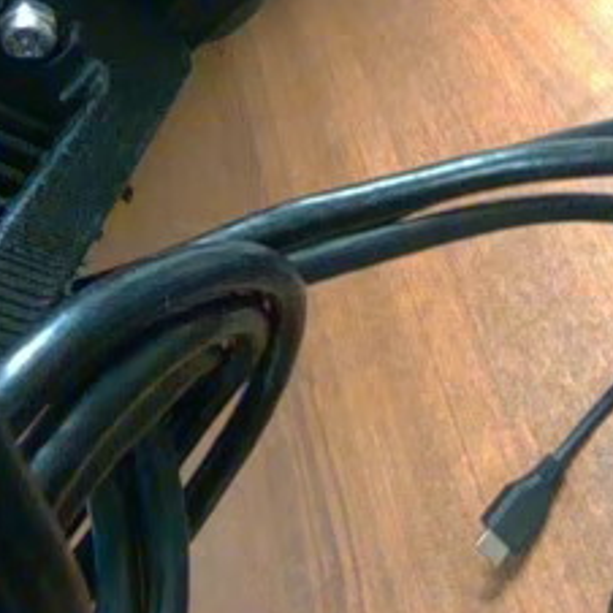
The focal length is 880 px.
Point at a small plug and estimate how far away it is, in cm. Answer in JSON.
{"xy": [516, 513], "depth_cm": 38.5}
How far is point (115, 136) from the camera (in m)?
0.12
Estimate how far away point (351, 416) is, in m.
0.48
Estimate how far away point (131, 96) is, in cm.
12.0
